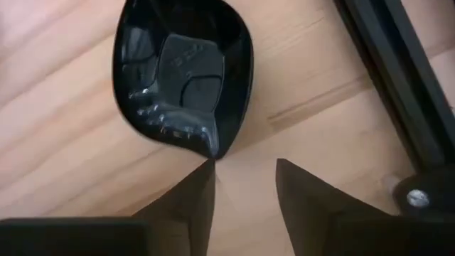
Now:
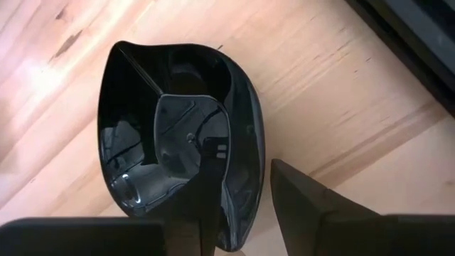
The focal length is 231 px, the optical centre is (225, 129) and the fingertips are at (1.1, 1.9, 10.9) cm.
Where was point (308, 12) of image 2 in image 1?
out of view
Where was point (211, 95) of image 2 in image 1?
[216, 42]
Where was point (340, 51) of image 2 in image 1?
[314, 25]
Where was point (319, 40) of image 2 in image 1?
[301, 13]
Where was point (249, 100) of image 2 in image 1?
[248, 54]
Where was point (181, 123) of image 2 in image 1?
[183, 61]
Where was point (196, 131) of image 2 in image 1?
[195, 70]
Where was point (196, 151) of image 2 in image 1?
[193, 87]
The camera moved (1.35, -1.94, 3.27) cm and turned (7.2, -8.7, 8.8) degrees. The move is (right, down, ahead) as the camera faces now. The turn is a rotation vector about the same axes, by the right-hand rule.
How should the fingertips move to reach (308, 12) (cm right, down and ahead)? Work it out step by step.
Same point in image 1: out of view, so can't triangulate
Depth ~ 10.7 cm
Right of the camera = (x - centre x) * depth / focal length = (308 - 225) * 10.7 / 231 = 3.8 cm
Down from the camera = (y - centre y) * depth / focal length = (12 - 129) * 10.7 / 231 = -5.4 cm
Offset = (right, down, depth) - fingertips = (3.8, -5.4, 10.7) - (1.1, 1.9, 10.9) = (2.7, -7.3, -0.2) cm
Between the fingers? no
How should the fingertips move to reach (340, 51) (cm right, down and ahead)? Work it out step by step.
Same point in image 1: (314, 25)
Lens distortion: small, but the shift is too small to rely on once the turn is undone
Depth ~ 10.5 cm
Right of the camera = (x - centre x) * depth / focal length = (340 - 225) * 10.5 / 231 = 5.2 cm
Down from the camera = (y - centre y) * depth / focal length = (51 - 129) * 10.5 / 231 = -3.5 cm
Offset = (right, down, depth) - fingertips = (5.2, -3.5, 10.5) - (1.1, 1.9, 10.9) = (4.1, -5.4, -0.4) cm
Between the fingers? no
